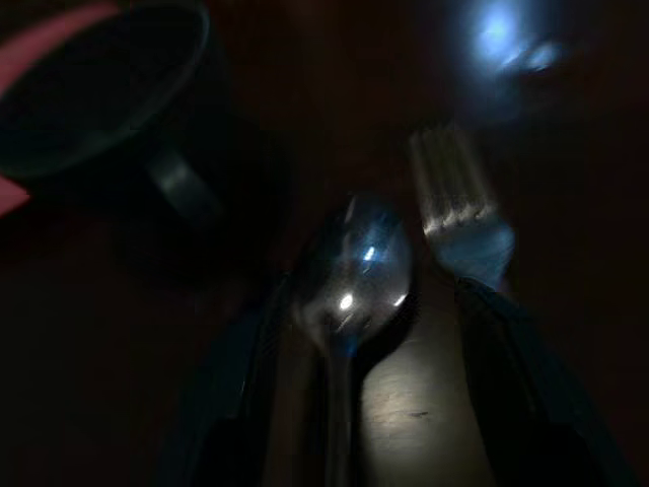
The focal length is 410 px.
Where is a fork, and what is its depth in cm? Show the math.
Pixel: (456, 203)
Endpoints: (423, 226), (493, 194)
Size in pixels = sqrt((493 - 423)**2 + (226 - 194)**2) = 77 px
True size ~ 2.8 cm
Depth = focal length * true size / size in pixels = 410 * 2.8 / 77 = 14.9 cm
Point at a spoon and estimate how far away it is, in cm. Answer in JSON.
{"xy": [355, 264], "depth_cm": 12.0}
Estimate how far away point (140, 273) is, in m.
0.17
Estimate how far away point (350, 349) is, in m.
0.11
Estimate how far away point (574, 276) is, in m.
0.12
